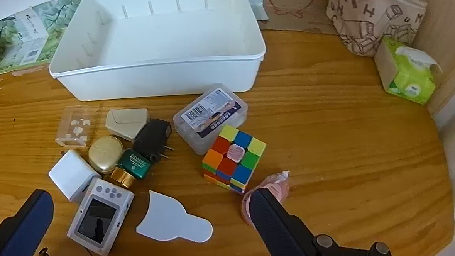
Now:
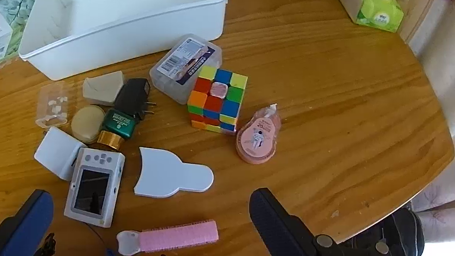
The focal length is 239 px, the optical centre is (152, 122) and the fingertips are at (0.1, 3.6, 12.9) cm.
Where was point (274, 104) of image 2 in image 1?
[287, 171]
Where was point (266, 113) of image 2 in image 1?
[277, 179]
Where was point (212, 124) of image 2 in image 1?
[222, 182]
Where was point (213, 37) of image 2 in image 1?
[242, 89]
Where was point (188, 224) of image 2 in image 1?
out of view
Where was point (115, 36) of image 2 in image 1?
[145, 74]
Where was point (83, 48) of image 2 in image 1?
[112, 79]
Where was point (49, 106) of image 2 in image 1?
[72, 125]
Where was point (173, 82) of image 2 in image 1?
[194, 132]
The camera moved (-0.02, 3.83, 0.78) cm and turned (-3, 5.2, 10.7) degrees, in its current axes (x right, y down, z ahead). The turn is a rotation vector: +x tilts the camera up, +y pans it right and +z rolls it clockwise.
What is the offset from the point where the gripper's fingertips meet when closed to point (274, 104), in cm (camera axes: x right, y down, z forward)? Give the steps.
Match in image 1: (287, 171)
Lens distortion: too large to triangulate
Estimated depth ≈ 26.0 cm
Right of the camera ≈ 14.8 cm
Down from the camera ≈ -2.1 cm
From the fingertips = (right, down, depth) − fingertips = (14.8, -2.1, 26.0) − (0.1, 3.6, 12.9) = (14.7, -5.7, 13.1) cm
Between the fingers? no
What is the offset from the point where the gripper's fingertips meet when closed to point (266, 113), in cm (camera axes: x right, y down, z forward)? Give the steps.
Match in image 1: (277, 179)
Lens distortion: too large to triangulate
Estimated depth ≈ 25.4 cm
Right of the camera ≈ 13.3 cm
Down from the camera ≈ -1.0 cm
From the fingertips = (right, down, depth) − fingertips = (13.3, -1.0, 25.4) − (0.1, 3.6, 12.9) = (13.2, -4.6, 12.5) cm
Between the fingers? no
